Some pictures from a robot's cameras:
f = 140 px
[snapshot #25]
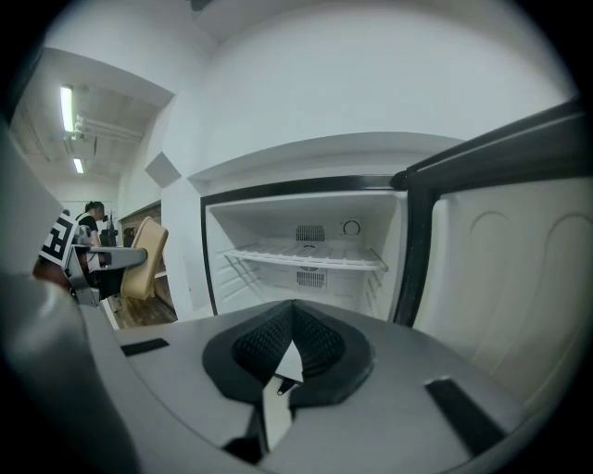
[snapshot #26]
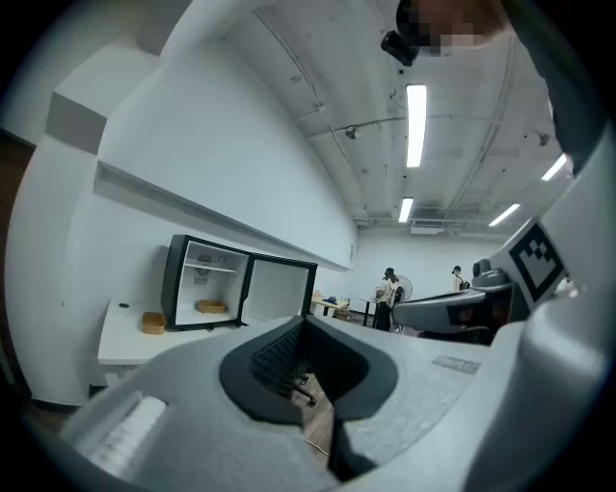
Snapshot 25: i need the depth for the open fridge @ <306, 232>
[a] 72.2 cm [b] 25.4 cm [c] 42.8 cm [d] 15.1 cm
[c]
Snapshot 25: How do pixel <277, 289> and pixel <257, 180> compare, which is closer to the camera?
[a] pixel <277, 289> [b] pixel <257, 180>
[a]
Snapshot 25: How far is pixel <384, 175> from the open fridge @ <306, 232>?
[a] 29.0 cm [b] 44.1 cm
[a]
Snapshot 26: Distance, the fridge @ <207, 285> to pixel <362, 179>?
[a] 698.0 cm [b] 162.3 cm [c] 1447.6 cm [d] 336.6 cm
[d]
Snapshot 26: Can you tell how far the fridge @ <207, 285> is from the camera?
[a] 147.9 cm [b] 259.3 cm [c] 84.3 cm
[c]
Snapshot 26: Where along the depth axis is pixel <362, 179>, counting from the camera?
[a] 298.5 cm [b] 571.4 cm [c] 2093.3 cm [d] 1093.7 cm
[a]
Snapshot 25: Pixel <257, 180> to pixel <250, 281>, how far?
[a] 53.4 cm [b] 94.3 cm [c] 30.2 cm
[a]
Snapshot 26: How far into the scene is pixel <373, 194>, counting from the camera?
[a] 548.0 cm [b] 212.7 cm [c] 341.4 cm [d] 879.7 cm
[c]
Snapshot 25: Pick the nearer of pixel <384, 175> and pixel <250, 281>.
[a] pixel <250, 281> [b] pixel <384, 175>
[b]
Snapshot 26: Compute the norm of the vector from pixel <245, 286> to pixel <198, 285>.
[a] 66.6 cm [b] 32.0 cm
[b]
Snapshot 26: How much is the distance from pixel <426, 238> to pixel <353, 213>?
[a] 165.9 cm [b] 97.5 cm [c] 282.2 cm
[c]
